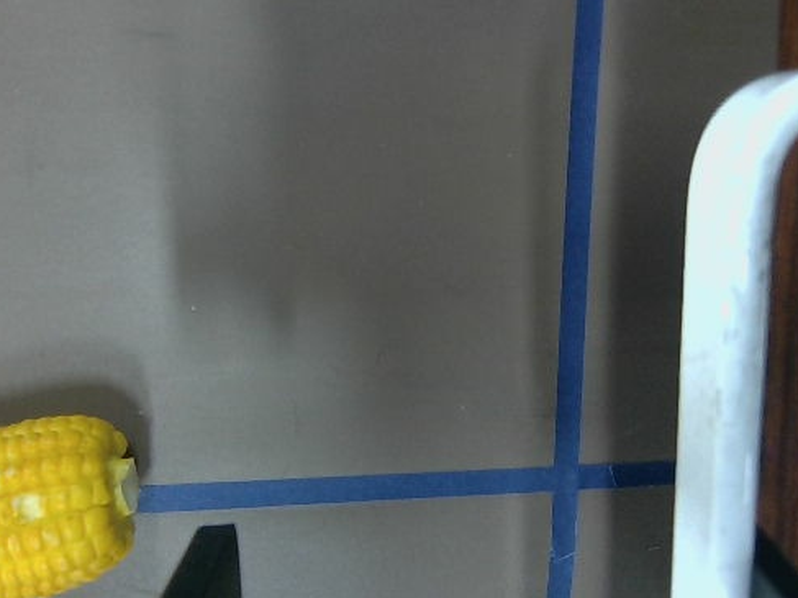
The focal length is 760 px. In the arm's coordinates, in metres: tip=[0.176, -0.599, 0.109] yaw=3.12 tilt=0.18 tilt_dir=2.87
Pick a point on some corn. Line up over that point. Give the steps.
Corn: pixel (10, 515)
Going straight down, the gripper lands at: (387, 383)
Gap right in the picture ≈ -0.110 m
Gap up in the picture ≈ -0.015 m
Picture right, in the arm's axes = (cos(yaw), sin(yaw)) = (cos(3.12), sin(3.12)) = (-1.000, 0.022)
Picture up, in the arm's axes = (-sin(yaw), cos(yaw)) = (-0.022, -1.000)
Move = gap right × picture right + gap up × picture up = -0.110 × (-1.000, 0.022) + (-0.015) × (-0.022, -1.000) = (0.110, 0.013) m
Target = tip + move = (0.176, -0.599) + (0.110, 0.013) = (0.286, -0.586) m
Length of the move = √(0.110² + 0.013²) = 0.111 m
Lined up already (within 0.02 m)? 0.111 ≥ 0.02, so no
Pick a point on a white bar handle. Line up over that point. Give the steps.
White bar handle: pixel (749, 135)
Going straight down, the gripper lands at: (387, 383)
Gap right in the picture ≈ 0.049 m
Gap up in the picture ≈ 0.083 m
Picture right, in the arm's axes = (cos(yaw), sin(yaw)) = (cos(3.12), sin(3.12)) = (-1.000, 0.022)
Picture up, in the arm's axes = (-sin(yaw), cos(yaw)) = (-0.022, -1.000)
Move = gap right × picture right + gap up × picture up = 0.049 × (-1.000, 0.022) + 0.083 × (-0.022, -1.000) = (-0.051, -0.082) m
Target = tip + move = (0.176, -0.599) + (-0.051, -0.082) = (0.125, -0.681) m
Length of the move = √((-0.051)² + (-0.082)²) = 0.097 m
Lined up already (within 0.02 m)? 0.097 ≥ 0.02, so no
